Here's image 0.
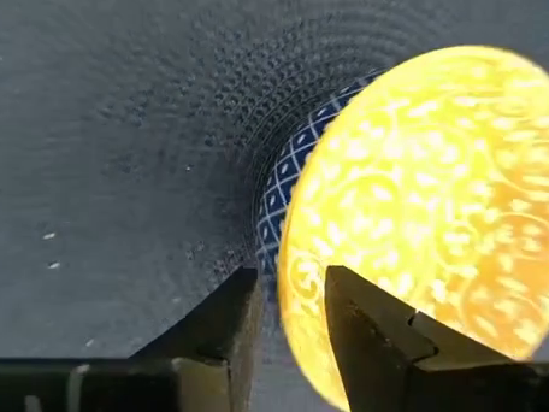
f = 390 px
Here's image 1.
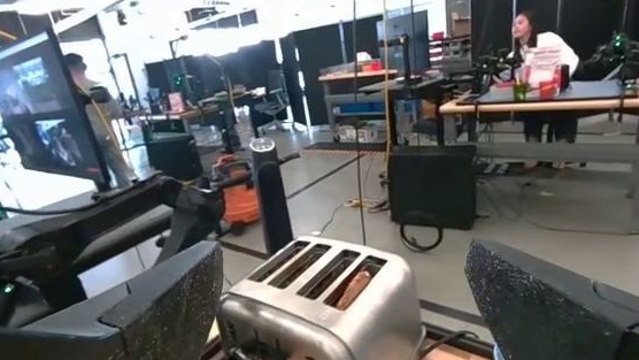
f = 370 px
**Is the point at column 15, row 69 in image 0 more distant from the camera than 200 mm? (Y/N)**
N.

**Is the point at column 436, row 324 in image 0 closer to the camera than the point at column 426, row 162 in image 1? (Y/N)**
Y.

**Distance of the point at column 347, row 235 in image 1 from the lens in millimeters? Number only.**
3010

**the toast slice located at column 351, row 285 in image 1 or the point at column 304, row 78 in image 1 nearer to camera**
toast slice located at column 351, row 285 in image 1

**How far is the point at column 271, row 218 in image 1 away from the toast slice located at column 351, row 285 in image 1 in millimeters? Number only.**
1334

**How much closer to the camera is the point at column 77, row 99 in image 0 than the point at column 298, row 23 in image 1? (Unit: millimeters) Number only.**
5260

